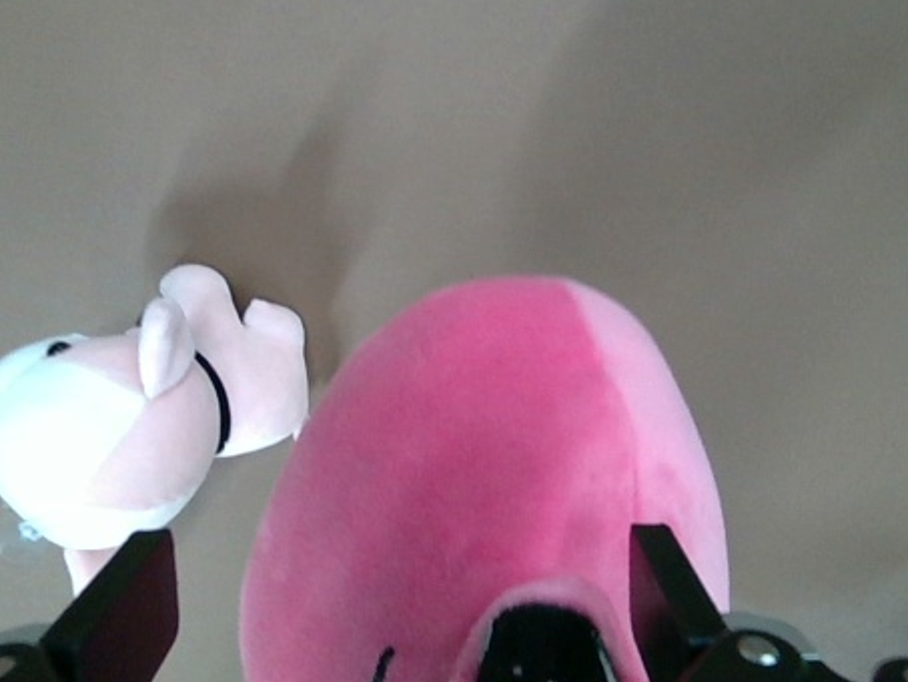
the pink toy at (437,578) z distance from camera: 19 centimeters
